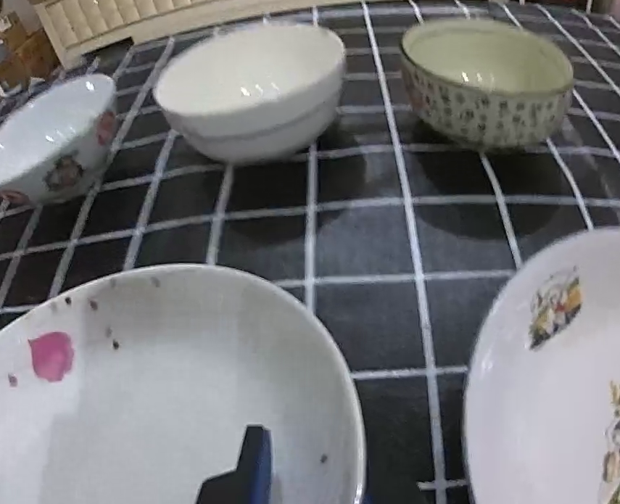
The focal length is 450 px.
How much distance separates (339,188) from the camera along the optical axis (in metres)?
0.244

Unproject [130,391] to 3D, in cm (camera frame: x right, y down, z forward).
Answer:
(-7.4, 5.5, 16.5)

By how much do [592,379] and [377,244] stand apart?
0.389ft

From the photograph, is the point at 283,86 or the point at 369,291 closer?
the point at 369,291

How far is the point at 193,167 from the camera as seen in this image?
0.909ft

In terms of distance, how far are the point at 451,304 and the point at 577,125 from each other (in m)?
0.186

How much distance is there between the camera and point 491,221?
0.217 m

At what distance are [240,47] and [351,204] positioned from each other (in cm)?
14.0

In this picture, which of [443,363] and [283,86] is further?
[283,86]

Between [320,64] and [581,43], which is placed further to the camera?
[581,43]

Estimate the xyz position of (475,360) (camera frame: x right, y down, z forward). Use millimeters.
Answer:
(55, 35, 137)

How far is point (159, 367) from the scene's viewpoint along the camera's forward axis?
0.168 m

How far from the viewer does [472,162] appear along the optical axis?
0.246 m

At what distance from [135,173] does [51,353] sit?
0.153m

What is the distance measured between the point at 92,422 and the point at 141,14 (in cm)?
165.8

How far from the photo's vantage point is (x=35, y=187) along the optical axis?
0.238m

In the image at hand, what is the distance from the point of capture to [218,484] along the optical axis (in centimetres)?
8.7

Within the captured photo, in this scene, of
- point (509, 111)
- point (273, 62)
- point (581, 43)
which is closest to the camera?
point (509, 111)

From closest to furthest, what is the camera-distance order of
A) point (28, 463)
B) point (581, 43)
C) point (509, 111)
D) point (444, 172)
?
point (28, 463)
point (509, 111)
point (444, 172)
point (581, 43)

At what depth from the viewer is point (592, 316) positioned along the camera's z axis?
164 mm

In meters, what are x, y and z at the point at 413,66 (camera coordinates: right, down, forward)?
(0.054, -0.101, 0.219)

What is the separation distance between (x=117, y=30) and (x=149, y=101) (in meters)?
1.427

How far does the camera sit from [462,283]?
0.197 meters
